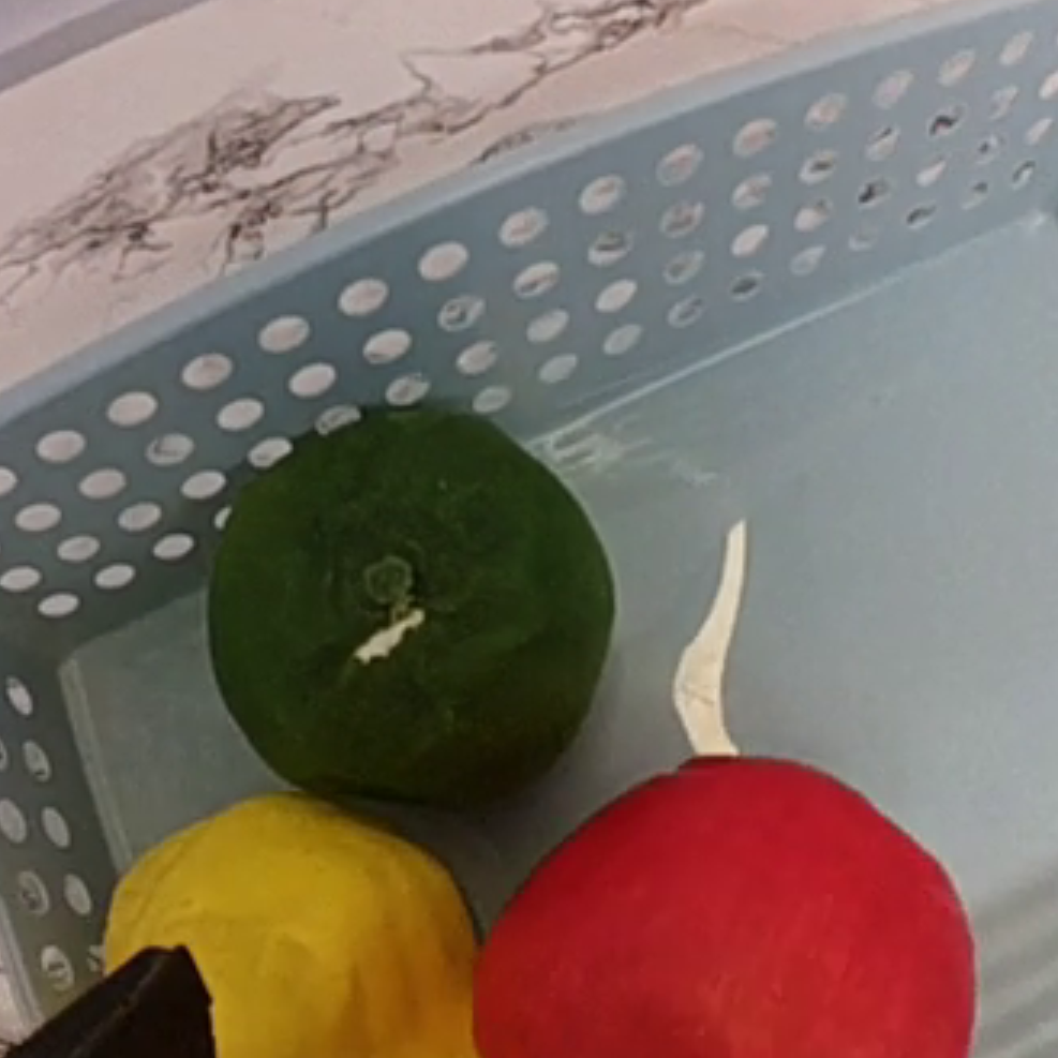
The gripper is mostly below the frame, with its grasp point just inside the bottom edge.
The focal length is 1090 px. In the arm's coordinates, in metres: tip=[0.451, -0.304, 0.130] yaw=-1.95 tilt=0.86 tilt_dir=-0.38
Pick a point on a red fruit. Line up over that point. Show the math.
Red fruit: at (731, 979)
Going straight down, the gripper lands at: (659, 996)
Error right in the image: about 0.009 m
Error up in the image: about 0.001 m
Image right, in the arm's axes = (cos(yaw), sin(yaw)) = (cos(-1.95), sin(-1.95)) = (-0.370, -0.929)
Image up, in the arm's axes = (-sin(yaw), cos(yaw)) = (0.929, -0.370)
Move = error right * image right + error up * image up = 0.009 * (-0.370, -0.929) + 0.001 * (0.929, -0.370) = (-0.002, -0.009) m
New position = tip + move = (0.451, -0.304) + (-0.002, -0.009) = (0.449, -0.313) m
Distance to move = sqrt((-0.002)^2 + (-0.009)^2) = 0.009 m
Lined up to begin with (within 0.02 m)? 0.009 < 0.02, so yes
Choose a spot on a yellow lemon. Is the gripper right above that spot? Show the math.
Yellow lemon: at (329, 937)
Going straight down, the gripper lands at: (659, 996)
Error right in the image: about -0.050 m
Error up in the image: about 0.006 m
Image right, in the arm's axes = (cos(yaw), sin(yaw)) = (cos(-1.95), sin(-1.95)) = (-0.370, -0.929)
Image up, in the arm's axes = (-sin(yaw), cos(yaw)) = (0.929, -0.370)
Move = error right * image right + error up * image up = -0.050 * (-0.370, -0.929) + 0.006 * (0.929, -0.370) = (0.024, 0.044) m
New position = tip + move = (0.451, -0.304) + (0.024, 0.044) = (0.475, -0.260) m
Distance to move = sqrt(0.024^2 + 0.044^2) = 0.050 m
Lined up (within 0.02 m)? 0.050 >= 0.02, so no
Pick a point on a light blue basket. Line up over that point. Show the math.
Light blue basket: at (918, 300)
Going straight down, the gripper lands at: (659, 996)
Error right in the image: about 0.064 m
Error up in the image: about 0.148 m
Image right, in the arm's axes = (cos(yaw), sin(yaw)) = (cos(-1.95), sin(-1.95)) = (-0.370, -0.929)
Image up, in the arm's axes = (-sin(yaw), cos(yaw)) = (0.929, -0.370)
Move = error right * image right + error up * image up = 0.064 * (-0.370, -0.929) + 0.148 * (0.929, -0.370) = (0.114, -0.114) m
New position = tip + move = (0.451, -0.304) + (0.114, -0.114) = (0.565, -0.418) m
Distance to move = sqrt(0.114^2 + (-0.114)^2) = 0.161 m
Lined up to begin with (within 0.02 m)? 0.161 >= 0.02, so no
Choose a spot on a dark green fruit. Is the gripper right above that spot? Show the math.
Dark green fruit: at (410, 609)
Going straight down, the gripper lands at: (659, 996)
Error right in the image: about -0.039 m
Error up in the image: about 0.059 m
Image right, in the arm's axes = (cos(yaw), sin(yaw)) = (cos(-1.95), sin(-1.95)) = (-0.370, -0.929)
Image up, in the arm's axes = (-sin(yaw), cos(yaw)) = (0.929, -0.370)
Move = error right * image right + error up * image up = -0.039 * (-0.370, -0.929) + 0.059 * (0.929, -0.370) = (0.069, 0.014) m
New position = tip + move = (0.451, -0.304) + (0.069, 0.014) = (0.520, -0.290) m
Distance to move = sqrt(0.069^2 + 0.014^2) = 0.070 m
Lined up (within 0.02 m)? 0.070 >= 0.02, so no
